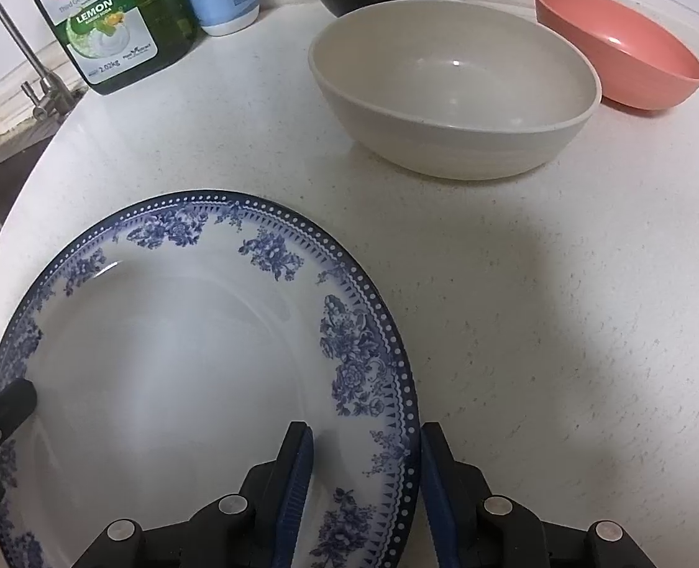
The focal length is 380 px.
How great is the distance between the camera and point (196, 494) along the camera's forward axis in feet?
0.36

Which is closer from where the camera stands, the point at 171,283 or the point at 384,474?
the point at 384,474

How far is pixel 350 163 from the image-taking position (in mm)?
178

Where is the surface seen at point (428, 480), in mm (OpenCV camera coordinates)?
(20, 50, 87)

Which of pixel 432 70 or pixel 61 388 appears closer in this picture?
pixel 61 388

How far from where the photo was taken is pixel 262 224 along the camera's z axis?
0.15 m

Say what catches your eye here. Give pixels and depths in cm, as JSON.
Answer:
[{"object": "cream bowl", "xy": [454, 89], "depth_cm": 18.8}, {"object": "pink bowl", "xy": [622, 49], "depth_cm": 13.7}]

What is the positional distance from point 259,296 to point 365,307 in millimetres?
43

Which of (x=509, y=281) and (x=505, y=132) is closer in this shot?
(x=505, y=132)

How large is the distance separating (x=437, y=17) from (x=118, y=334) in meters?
0.22

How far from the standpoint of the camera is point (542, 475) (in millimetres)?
106

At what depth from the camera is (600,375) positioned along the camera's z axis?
0.12 meters

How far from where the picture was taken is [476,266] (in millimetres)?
145

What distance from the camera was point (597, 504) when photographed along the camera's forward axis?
0.318 ft

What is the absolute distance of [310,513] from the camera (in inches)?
3.89

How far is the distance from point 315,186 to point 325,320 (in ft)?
0.24

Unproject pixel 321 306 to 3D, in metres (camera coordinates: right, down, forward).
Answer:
(-0.010, 0.008, 0.132)

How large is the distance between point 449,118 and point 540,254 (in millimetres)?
89
